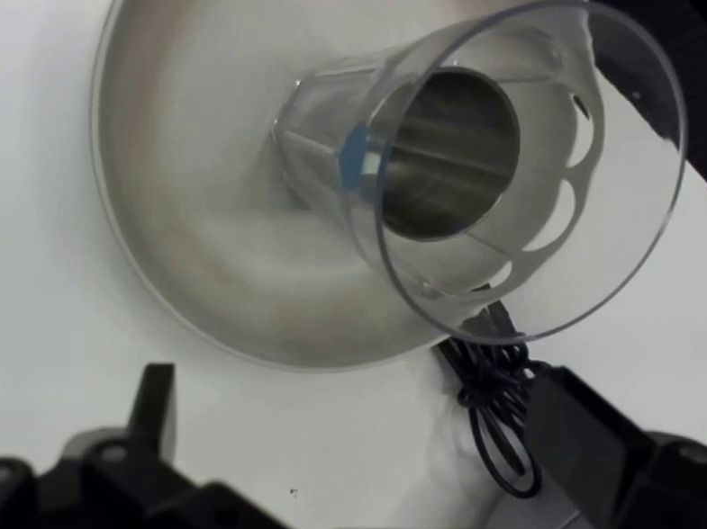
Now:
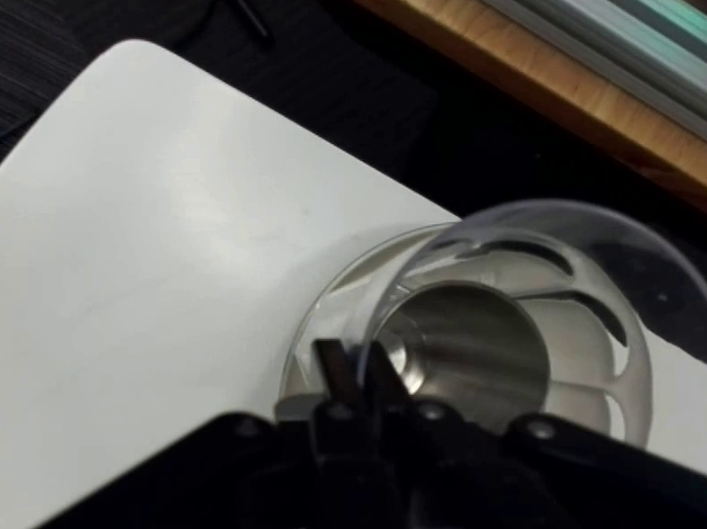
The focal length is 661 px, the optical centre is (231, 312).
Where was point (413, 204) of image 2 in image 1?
out of view
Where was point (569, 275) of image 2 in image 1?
moved
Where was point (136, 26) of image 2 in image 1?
out of view
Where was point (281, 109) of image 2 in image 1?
out of view
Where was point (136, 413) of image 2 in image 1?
out of view
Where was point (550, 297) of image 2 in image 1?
moved
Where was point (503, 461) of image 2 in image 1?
on the gripper
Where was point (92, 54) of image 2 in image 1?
out of view
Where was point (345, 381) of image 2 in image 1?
on the gripper
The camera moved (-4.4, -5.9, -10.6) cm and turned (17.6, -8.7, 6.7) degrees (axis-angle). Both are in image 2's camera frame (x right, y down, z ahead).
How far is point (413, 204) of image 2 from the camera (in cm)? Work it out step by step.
Match in image 1: out of view, so can't triangulate
Depth by eye ≈ 42.9 cm
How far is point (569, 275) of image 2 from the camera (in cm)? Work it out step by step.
Match in image 1: it moved, so can't triangulate
Depth by eye ≈ 19.5 cm
